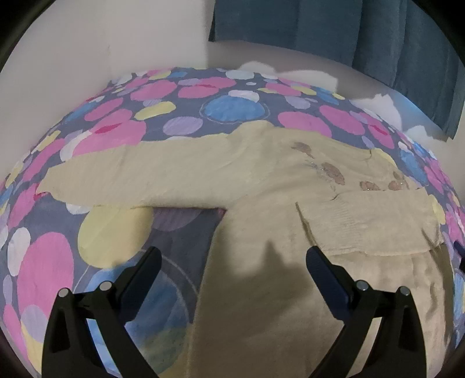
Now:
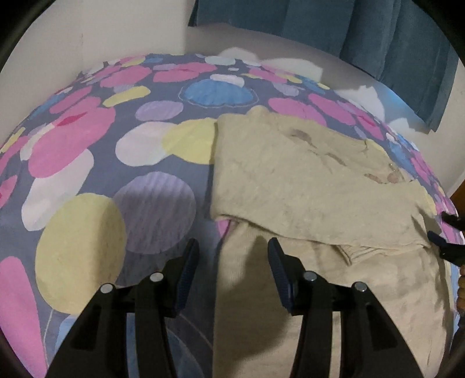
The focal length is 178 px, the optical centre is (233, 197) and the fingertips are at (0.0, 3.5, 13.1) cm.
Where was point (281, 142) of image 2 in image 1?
[276, 153]
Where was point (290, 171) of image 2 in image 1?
[281, 180]
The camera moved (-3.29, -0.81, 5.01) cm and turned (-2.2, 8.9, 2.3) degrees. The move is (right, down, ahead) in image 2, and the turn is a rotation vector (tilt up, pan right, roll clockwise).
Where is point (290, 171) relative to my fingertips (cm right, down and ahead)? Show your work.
Same point in image 1: (281, 180)
Lens distortion: small
Without the rotation = (281, 180) rotated by (2.2, -8.9, -2.3) degrees = (252, 172)
Shift in x = 252 - 290 = -38 px
Pixels from centre = 252 - 233 = 19 px
Depth = (focal length * move right - pixels from centre * move ahead) / shift = (178 * (-3.29) - 19 * 5.01) / (-38) = (-585.62 - 95.19) / (-38) = -680.81 / (-38) = 17.9 cm
Right of the camera: about 6.0 cm
Down from the camera: about -2.8 cm
Offset = (right, down, depth) - fingertips = (6.0, -2.8, 17.9) - (0.0, 3.5, 13.1) = (6.0, -6.3, 4.8) cm
Would closing now pinch that exact spot? no
